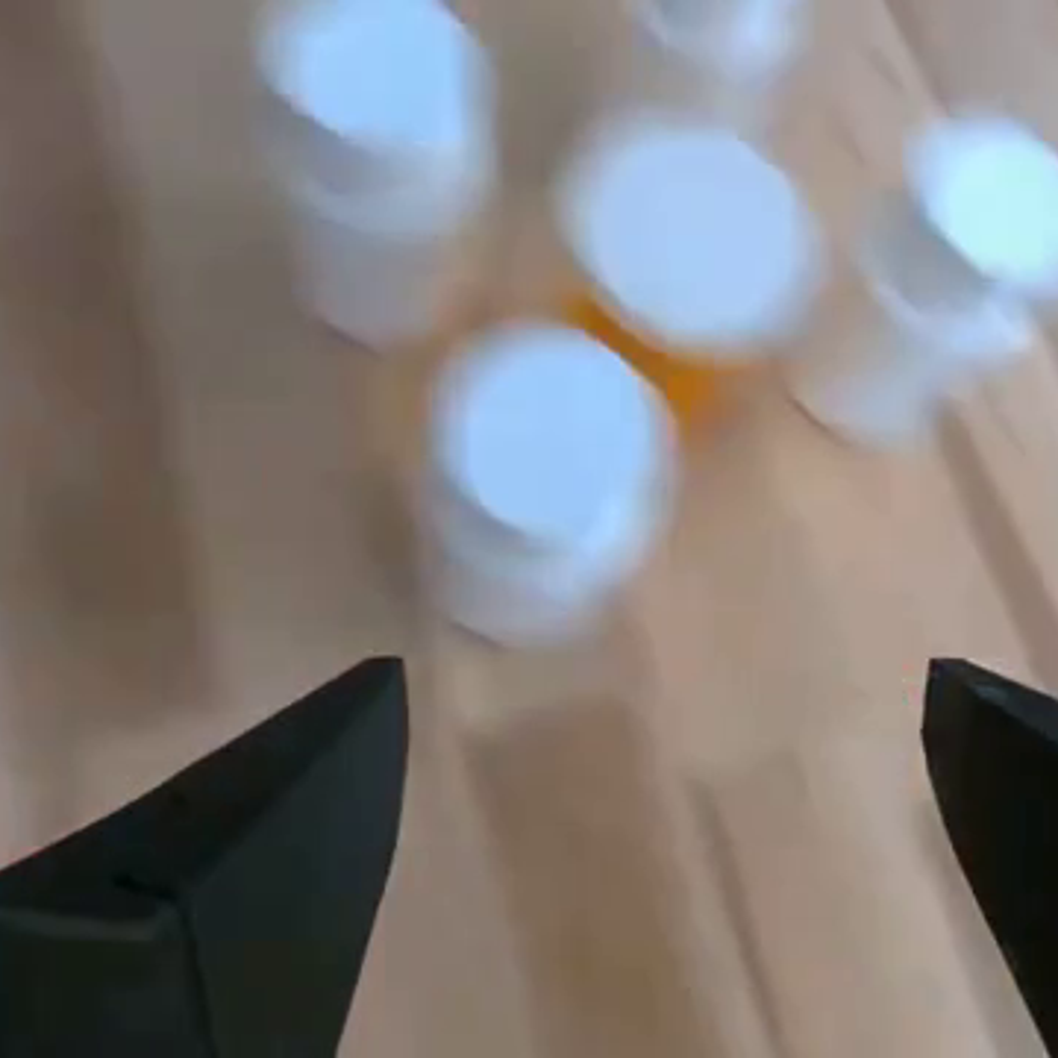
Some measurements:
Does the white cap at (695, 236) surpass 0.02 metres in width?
yes
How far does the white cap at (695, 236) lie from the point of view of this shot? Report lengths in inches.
approximately 6.7 inches
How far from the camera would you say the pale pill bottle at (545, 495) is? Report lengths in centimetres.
approximately 14.5 centimetres
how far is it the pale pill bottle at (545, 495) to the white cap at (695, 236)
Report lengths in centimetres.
approximately 5.9 centimetres
